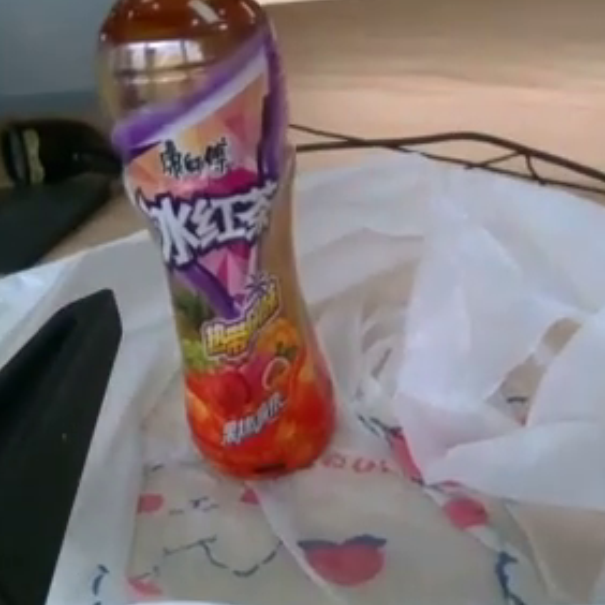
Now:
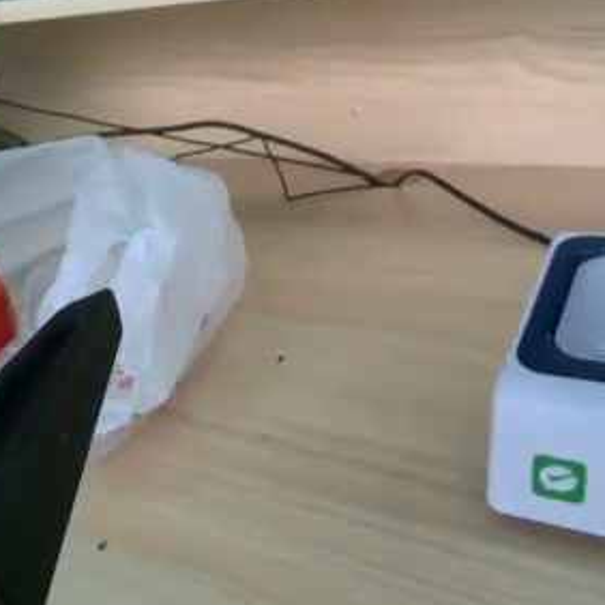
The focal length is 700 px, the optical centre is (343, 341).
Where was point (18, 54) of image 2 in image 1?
hidden
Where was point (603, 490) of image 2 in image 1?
out of view
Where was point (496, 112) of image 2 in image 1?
out of view
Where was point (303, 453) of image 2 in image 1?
out of view
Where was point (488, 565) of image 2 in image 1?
out of view
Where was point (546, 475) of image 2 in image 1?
out of view
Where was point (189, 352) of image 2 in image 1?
out of view
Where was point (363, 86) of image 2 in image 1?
out of view
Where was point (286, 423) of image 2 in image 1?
out of view
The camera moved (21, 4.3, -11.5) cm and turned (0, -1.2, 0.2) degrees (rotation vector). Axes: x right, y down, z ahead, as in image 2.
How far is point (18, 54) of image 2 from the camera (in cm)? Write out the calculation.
Same point in image 1: hidden, so can't triangulate
Estimated depth ~ 74.1 cm
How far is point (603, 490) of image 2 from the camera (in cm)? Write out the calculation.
Same point in image 1: out of view, so can't triangulate
Estimated depth ~ 23.1 cm
